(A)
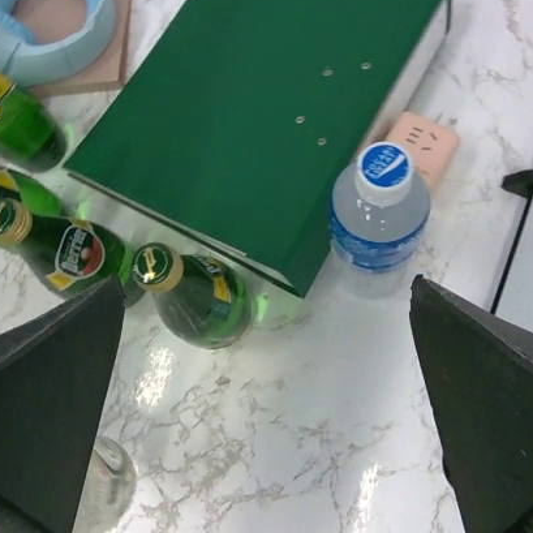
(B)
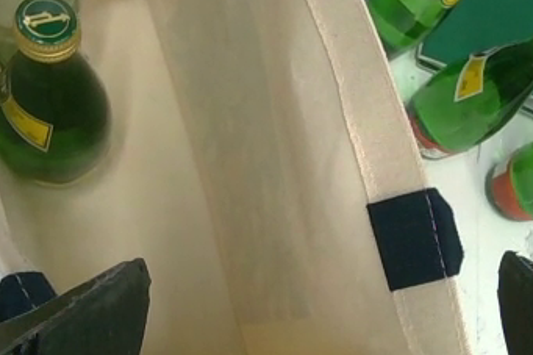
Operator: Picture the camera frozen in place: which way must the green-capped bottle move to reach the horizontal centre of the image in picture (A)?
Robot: Right
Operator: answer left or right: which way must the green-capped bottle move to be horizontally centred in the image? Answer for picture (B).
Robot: Right
